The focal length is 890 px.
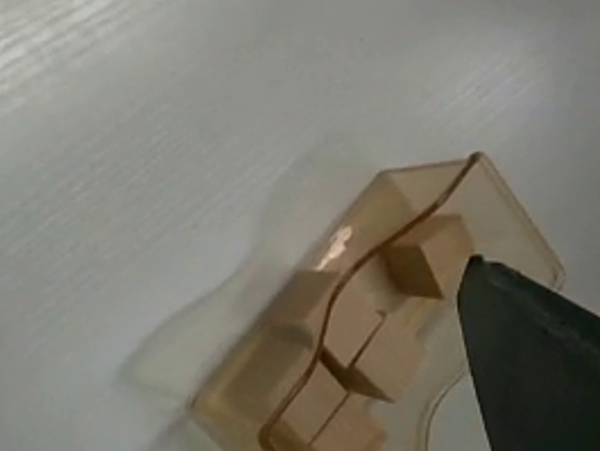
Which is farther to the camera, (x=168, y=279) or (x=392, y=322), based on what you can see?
(x=392, y=322)

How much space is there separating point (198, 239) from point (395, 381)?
0.109 meters

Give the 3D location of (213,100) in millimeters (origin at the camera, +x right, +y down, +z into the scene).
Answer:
(-38, -55, 386)

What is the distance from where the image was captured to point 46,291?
0.343 metres

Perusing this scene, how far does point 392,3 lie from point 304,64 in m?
0.065

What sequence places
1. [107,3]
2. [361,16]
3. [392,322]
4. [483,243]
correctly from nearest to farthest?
[107,3]
[392,322]
[361,16]
[483,243]

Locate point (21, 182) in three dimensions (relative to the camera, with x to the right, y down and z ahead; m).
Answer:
(-0.108, -0.017, 0.337)

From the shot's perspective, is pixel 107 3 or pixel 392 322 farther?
pixel 392 322

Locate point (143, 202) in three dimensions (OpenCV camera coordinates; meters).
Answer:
(-0.066, -0.010, 0.367)

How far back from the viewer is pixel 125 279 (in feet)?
1.190

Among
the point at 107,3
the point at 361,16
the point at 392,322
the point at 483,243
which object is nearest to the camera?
the point at 107,3

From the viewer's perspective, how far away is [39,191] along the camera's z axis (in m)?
0.341

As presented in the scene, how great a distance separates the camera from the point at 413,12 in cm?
45.2

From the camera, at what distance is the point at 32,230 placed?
0.340m

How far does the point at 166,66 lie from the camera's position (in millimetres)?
373

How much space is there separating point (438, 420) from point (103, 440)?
17.9cm

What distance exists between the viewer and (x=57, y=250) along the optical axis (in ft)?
1.135

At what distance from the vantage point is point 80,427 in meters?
0.352

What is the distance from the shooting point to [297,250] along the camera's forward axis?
411mm

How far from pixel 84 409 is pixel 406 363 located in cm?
14.4

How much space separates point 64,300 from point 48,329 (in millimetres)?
13

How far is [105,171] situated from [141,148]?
1.9cm
